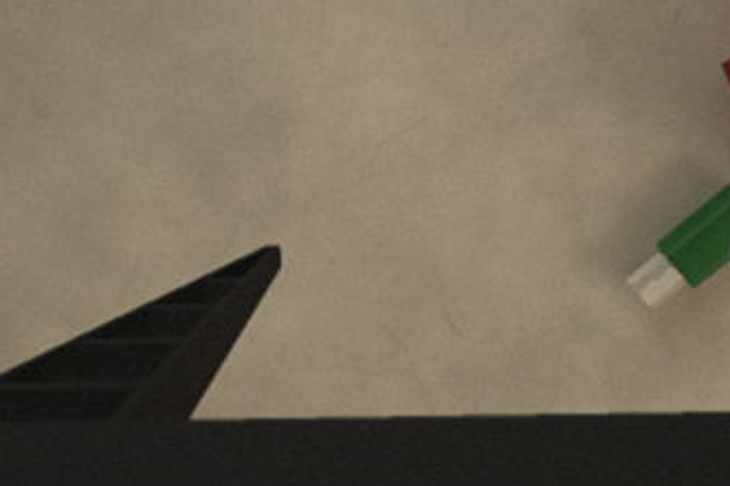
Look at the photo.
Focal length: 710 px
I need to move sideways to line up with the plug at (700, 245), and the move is 6.6cm right.
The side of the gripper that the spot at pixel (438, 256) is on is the left.
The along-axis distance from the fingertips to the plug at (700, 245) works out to 5.7cm.
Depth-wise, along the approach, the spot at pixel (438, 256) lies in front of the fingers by 6.8cm.
